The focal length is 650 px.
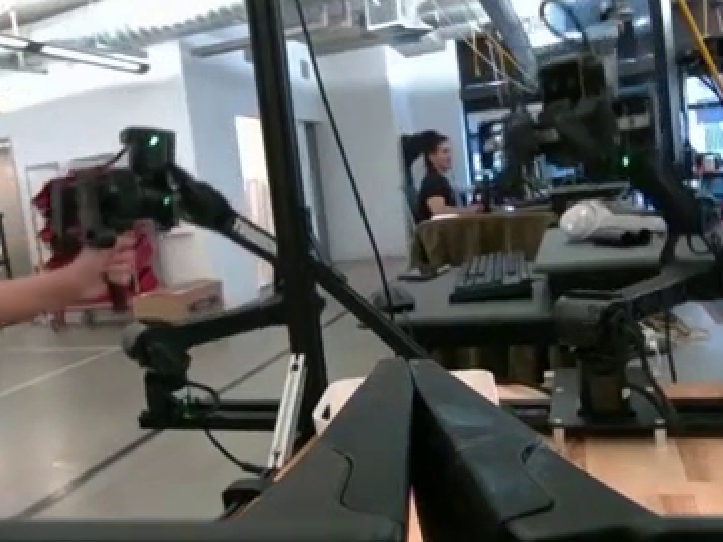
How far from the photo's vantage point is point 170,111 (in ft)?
18.086

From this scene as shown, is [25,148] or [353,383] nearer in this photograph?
[353,383]

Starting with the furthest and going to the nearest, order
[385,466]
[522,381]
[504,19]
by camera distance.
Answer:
1. [504,19]
2. [522,381]
3. [385,466]

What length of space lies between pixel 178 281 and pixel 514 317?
494.4cm

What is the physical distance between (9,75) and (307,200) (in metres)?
5.685

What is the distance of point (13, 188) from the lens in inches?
217.44

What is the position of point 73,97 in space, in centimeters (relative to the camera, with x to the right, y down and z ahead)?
(-244.1, -146.8, 547.5)

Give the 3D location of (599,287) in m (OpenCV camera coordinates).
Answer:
(0.409, 0.028, 1.135)

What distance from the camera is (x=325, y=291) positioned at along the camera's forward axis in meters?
0.855

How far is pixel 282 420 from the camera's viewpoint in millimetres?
807

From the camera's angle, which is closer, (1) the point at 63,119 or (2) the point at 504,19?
(2) the point at 504,19

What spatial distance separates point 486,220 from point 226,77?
446.9 centimetres

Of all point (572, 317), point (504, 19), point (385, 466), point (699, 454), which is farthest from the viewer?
point (504, 19)

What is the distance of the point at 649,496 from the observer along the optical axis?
0.612m

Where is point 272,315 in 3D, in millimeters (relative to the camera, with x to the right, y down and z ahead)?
(-118, 58, 865)

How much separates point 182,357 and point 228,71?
209.03 inches

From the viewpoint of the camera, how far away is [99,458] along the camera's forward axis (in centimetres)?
295.4

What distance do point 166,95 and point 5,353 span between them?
249.4cm

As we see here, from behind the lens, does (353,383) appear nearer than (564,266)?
Yes

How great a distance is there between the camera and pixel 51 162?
551.8 centimetres

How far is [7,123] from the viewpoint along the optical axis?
5.474m

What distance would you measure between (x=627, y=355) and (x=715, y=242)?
25.4cm

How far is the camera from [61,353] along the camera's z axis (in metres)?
5.088
